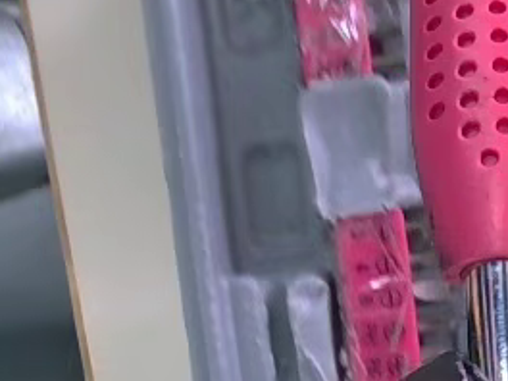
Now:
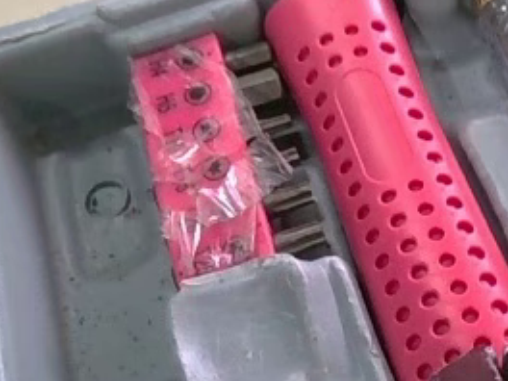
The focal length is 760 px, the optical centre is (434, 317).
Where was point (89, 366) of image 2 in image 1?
[236, 120]
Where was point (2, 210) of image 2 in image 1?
out of view
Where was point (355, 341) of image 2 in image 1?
hidden
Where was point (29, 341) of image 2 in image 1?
[202, 98]
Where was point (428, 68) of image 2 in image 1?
out of view
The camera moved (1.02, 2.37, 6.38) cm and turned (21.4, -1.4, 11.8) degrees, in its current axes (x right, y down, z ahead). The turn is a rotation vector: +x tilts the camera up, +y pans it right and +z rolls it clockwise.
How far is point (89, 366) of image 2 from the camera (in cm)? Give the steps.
In image 1: (236, 120)
Lens distortion: small
Without the rotation = (236, 120) rotated by (-21.4, 1.4, -11.8) degrees = (252, 449)
Disparity in x = 252 - 89 = 163 px
Pixels from centre = 252 - 434 = -182 px
Depth = (focal length * move right - pixels from centre * move ahead) / disparity = (760 * 1.02 - (-182) * 6.38) / 163 = (775.2 - (-1161.16)) / 163 = 1936.36 / 163 = 11.9 cm
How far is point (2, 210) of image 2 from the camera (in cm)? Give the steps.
In image 1: out of view, so can't triangulate
Depth: about 12.0 cm
